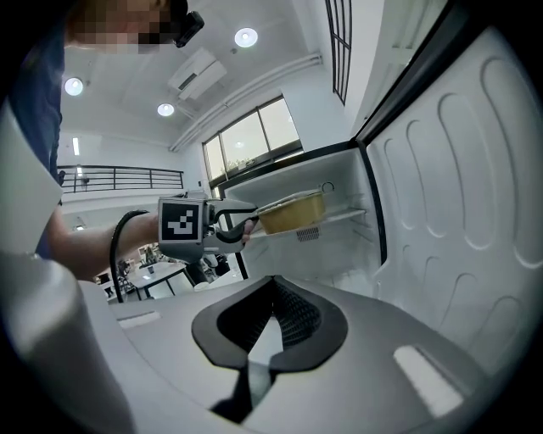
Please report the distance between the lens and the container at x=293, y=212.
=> It's about 0.21 metres away.
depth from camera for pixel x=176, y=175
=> That's 3.95 metres.
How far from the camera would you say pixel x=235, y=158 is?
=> It's about 3.62 metres away.
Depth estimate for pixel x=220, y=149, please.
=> 3.78 metres or so.
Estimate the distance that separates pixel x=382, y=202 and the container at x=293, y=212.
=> It's about 0.17 metres.
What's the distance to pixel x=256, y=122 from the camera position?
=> That's 3.19 metres.
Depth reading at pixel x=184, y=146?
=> About 3.90 metres from the camera.
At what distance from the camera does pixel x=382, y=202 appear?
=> 0.20 metres from the camera.
